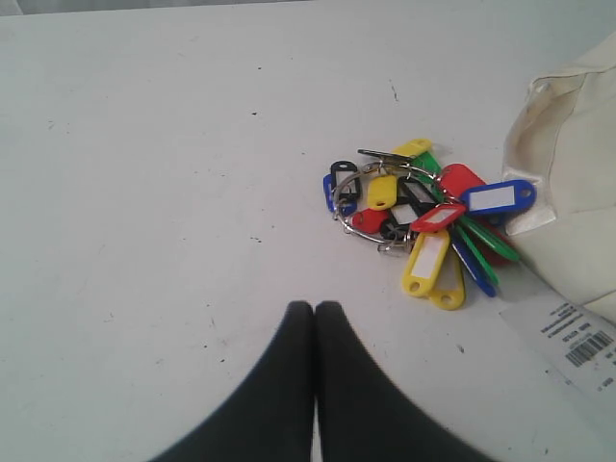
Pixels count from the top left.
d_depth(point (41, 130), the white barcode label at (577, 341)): 178 millimetres
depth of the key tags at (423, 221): 289 millimetres
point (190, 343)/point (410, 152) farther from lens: Point (410, 152)
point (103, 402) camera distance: 238 millimetres
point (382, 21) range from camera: 563 millimetres
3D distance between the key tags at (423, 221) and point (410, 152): 86 millimetres
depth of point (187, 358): 254 millimetres
